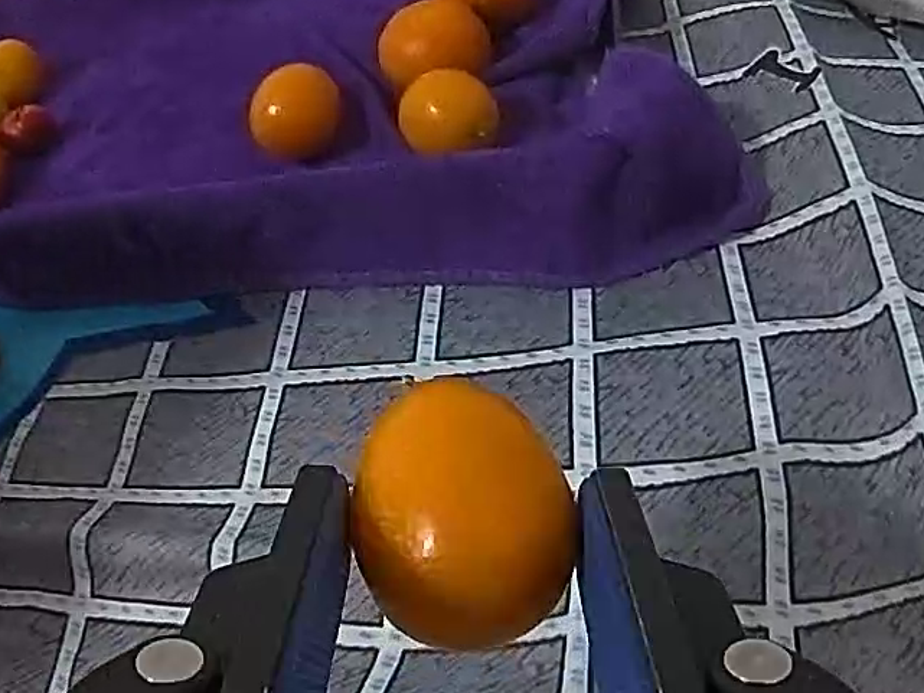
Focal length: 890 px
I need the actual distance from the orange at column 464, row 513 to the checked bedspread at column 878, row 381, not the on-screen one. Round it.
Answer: 13 cm
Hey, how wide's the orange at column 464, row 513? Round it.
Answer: 3 cm
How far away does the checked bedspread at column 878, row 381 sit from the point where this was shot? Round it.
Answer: 19 cm
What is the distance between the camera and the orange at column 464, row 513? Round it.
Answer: 11 cm
